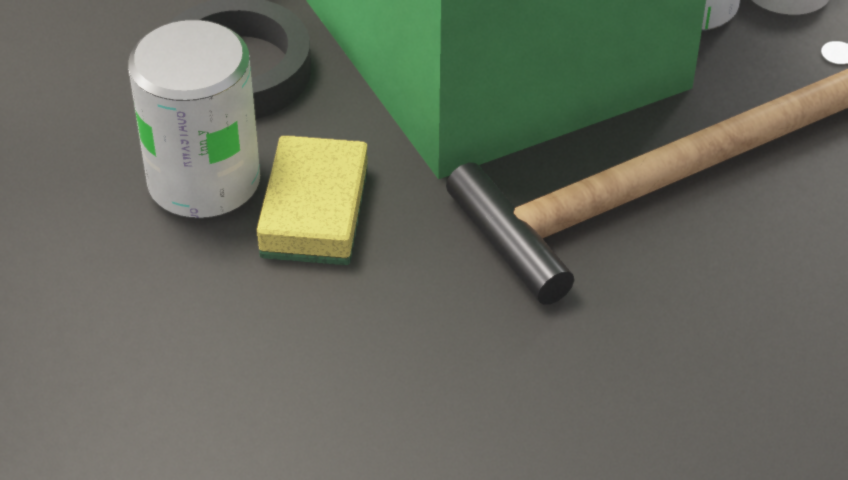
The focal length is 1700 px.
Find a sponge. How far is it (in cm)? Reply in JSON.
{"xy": [313, 200], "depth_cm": 107.6}
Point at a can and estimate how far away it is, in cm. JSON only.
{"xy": [195, 118], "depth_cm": 103.2}
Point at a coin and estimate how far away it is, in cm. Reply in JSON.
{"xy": [835, 53], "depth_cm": 121.2}
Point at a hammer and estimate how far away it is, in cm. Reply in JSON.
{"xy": [624, 183], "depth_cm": 109.1}
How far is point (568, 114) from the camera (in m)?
1.14
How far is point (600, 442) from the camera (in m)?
0.98
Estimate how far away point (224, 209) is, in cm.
109.4
